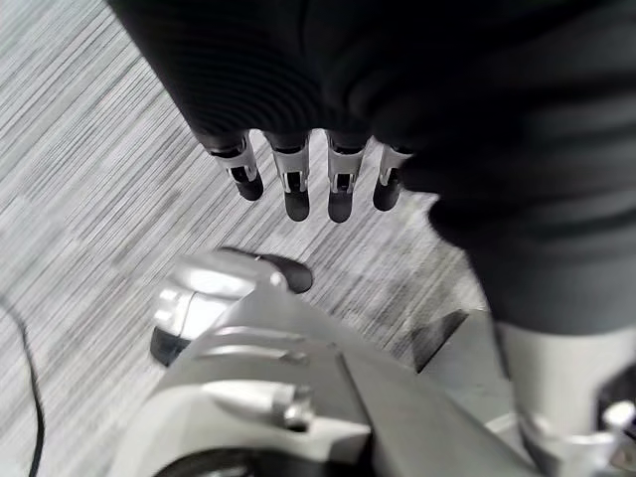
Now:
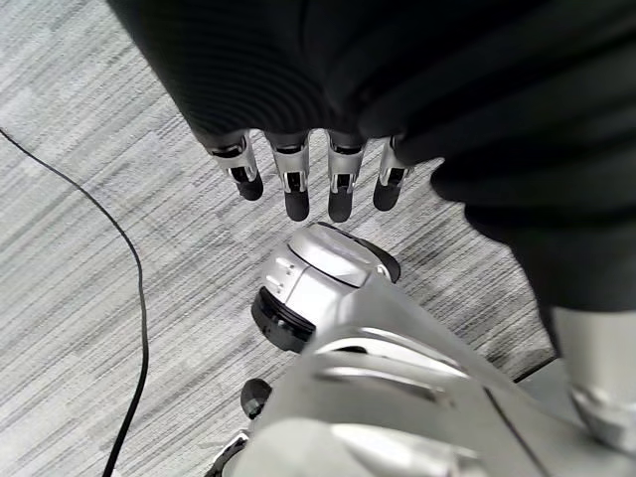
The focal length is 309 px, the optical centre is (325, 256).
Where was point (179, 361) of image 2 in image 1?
[108, 429]
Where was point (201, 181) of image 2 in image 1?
[83, 236]
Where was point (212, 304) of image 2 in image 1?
[128, 360]
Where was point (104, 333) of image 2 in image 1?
[18, 422]
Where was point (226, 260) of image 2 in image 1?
[131, 311]
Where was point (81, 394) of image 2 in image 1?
out of view
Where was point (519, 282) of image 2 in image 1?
[419, 258]
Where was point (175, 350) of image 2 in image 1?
[100, 419]
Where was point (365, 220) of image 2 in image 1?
[265, 235]
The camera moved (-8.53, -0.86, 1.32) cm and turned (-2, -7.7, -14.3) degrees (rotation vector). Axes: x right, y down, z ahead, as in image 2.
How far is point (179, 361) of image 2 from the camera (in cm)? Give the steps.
In image 1: (108, 429)
Lens distortion: small
Corrected for the turn = (108, 429) rotated by (2, 7.7, 14.3) degrees = (137, 353)
Disparity in x = 137 - 179 = -42 px
Pixels from centre = 137 - 325 = -188 px
Depth = (focal length * move right - pixels from centre * move ahead) / disparity = (309 * (-8.53) - (-188) * 1.32) / (-42) = (-2635.77 - (-248.16)) / (-42) = -2387.61 / (-42) = 56.8 cm
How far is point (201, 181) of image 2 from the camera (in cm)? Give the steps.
In image 1: (83, 236)
Lens distortion: small
Corrected for the turn = (83, 236) rotated by (2, 7.7, 14.3) degrees = (155, 178)
Disparity in x = 155 - 201 = -46 px
Pixels from centre = 155 - 325 = -170 px
Depth = (focal length * move right - pixels from centre * move ahead) / disparity = (309 * (-8.53) - (-170) * 1.32) / (-46) = (-2635.77 - (-224.4)) / (-46) = -2411.37 / (-46) = 52.4 cm
